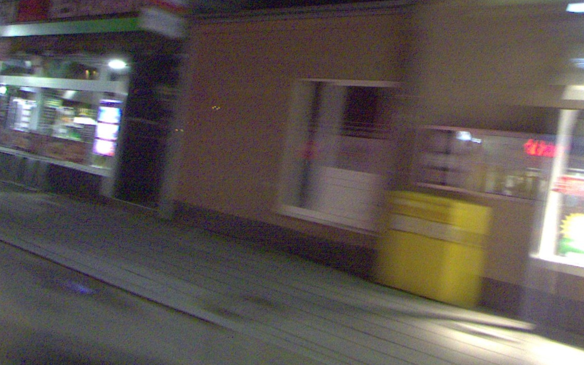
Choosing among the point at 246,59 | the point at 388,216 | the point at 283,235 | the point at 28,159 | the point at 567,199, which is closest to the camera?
the point at 567,199

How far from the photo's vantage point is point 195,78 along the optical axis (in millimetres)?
10276

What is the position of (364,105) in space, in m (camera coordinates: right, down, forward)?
(1.54, -1.55, 10.67)

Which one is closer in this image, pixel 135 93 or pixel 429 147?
pixel 429 147

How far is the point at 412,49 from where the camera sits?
7.19 meters

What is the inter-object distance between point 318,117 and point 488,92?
3806 millimetres

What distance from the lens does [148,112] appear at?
12120 millimetres

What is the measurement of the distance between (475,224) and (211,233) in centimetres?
495

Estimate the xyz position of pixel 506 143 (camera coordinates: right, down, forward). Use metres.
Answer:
(2.66, -0.46, 6.11)

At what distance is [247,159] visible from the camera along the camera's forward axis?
9222mm

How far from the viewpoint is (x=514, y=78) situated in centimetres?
611

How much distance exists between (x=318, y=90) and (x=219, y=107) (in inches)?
73.3

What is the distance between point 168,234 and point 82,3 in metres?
7.12

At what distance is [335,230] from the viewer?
25.8ft

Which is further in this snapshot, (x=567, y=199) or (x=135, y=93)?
(x=135, y=93)

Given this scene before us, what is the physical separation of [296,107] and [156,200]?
4867mm

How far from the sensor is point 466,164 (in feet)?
20.9

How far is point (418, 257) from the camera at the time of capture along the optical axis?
21.0 ft

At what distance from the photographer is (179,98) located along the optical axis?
33.9 feet

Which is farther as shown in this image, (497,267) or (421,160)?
(421,160)

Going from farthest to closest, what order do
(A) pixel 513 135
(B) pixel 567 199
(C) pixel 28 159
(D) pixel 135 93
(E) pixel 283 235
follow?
(C) pixel 28 159 > (D) pixel 135 93 > (E) pixel 283 235 > (A) pixel 513 135 > (B) pixel 567 199

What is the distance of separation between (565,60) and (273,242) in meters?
5.15

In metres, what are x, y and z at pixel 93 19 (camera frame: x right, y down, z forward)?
(-4.46, -3.58, 12.27)
